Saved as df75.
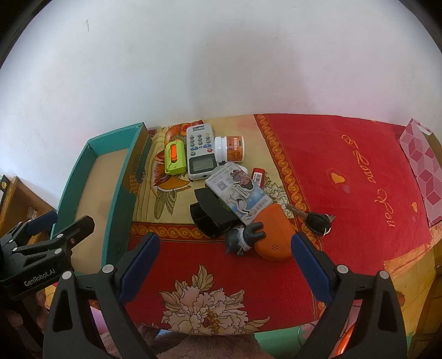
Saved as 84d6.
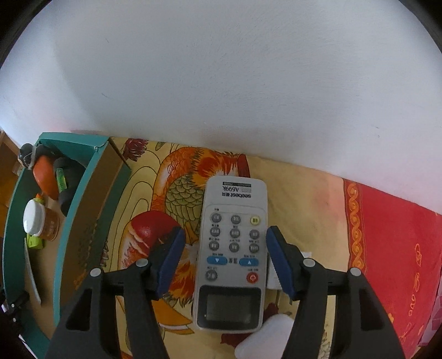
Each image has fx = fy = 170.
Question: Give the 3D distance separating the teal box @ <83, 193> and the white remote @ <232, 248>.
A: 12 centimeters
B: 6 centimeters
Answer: A: 12 centimeters

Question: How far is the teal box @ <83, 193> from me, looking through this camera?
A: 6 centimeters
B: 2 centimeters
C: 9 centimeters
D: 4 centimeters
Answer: C: 9 centimeters

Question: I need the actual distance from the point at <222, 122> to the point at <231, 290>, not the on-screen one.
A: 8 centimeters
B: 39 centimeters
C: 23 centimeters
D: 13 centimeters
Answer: D: 13 centimeters

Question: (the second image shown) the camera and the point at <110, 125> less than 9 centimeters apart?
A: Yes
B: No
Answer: B: No

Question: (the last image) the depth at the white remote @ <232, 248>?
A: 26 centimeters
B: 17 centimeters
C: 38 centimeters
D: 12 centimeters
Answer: D: 12 centimeters

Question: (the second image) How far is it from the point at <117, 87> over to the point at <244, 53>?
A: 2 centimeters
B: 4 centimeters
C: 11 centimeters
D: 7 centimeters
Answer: C: 11 centimeters

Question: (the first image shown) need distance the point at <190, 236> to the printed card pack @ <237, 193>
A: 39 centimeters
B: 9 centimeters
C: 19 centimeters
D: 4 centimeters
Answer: B: 9 centimeters

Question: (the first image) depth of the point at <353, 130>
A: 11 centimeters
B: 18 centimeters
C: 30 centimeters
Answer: C: 30 centimeters

